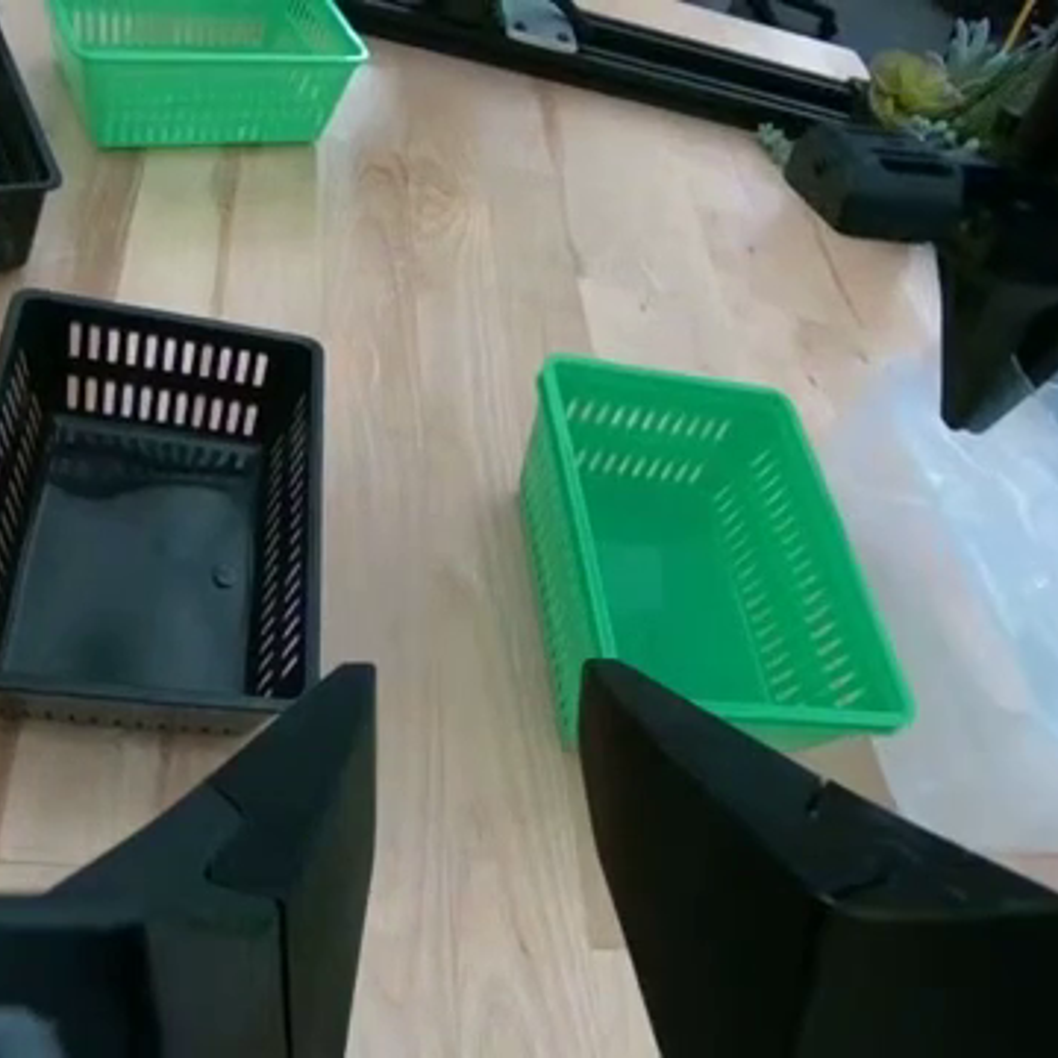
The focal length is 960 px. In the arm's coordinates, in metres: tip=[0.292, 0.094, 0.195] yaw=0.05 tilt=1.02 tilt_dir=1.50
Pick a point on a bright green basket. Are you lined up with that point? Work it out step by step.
Bright green basket: at (192, 72)
Going straight down, the gripper lands at: (288, 1030)
Error right in the image ≈ -0.075 m
Error up in the image ≈ 0.392 m
Image right, in the arm's axes = (cos(yaw), sin(yaw)) = (cos(0.05), sin(0.05)) = (0.999, 0.050)
Image up, in the arm's axes = (-sin(yaw), cos(yaw)) = (-0.050, 0.999)
Move = error right · image right + error up · image up = -0.075 · (0.999, 0.050) + 0.392 · (-0.050, 0.999) = (-0.095, 0.388) m
Goal = tip + move = (0.292, 0.094) + (-0.095, 0.388) = (0.197, 0.482) m
Distance to move = √((-0.095)² + 0.388²) = 0.399 m
Lined up (within 0.02 m)? 0.399 ≥ 0.02, so no
